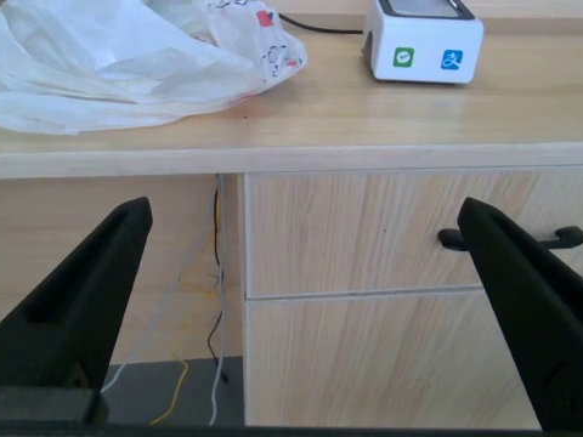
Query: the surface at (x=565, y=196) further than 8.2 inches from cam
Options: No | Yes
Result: Yes
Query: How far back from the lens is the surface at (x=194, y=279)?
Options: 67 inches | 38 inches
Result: 38 inches
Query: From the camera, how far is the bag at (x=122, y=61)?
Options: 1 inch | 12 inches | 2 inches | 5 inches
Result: 12 inches
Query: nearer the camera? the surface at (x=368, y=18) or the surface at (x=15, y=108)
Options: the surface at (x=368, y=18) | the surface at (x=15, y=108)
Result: the surface at (x=15, y=108)
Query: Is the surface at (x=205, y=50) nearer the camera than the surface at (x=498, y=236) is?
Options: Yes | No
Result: No
